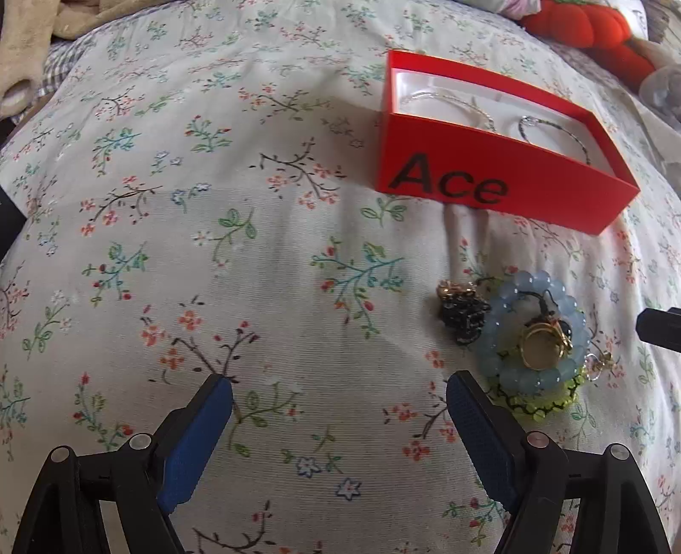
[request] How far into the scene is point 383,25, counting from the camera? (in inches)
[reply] around 12.3 inches
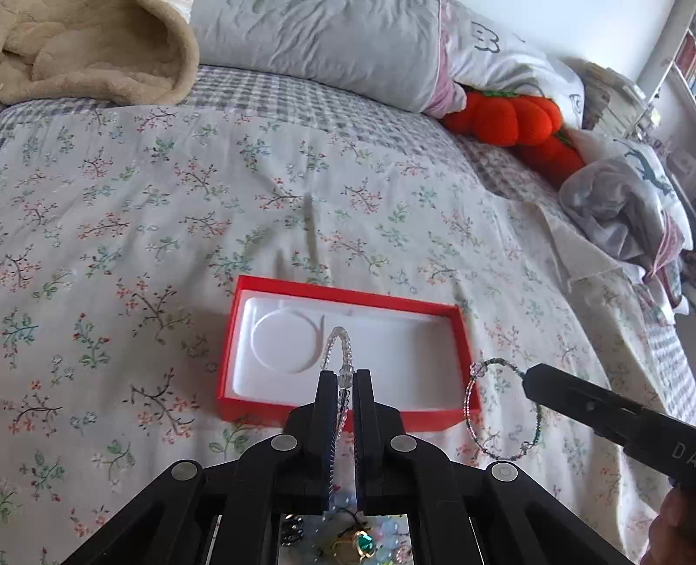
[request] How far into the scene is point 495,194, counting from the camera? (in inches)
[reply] around 23.3 inches
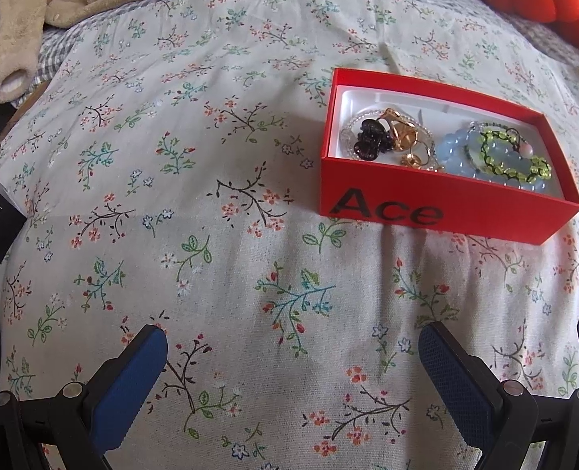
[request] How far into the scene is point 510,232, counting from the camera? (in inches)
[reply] around 6.5 inches
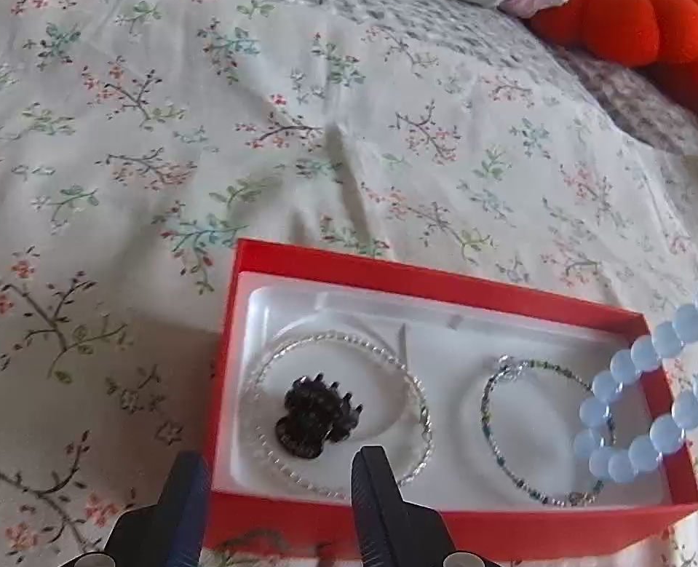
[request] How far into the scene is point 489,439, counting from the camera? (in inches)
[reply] around 7.1 inches
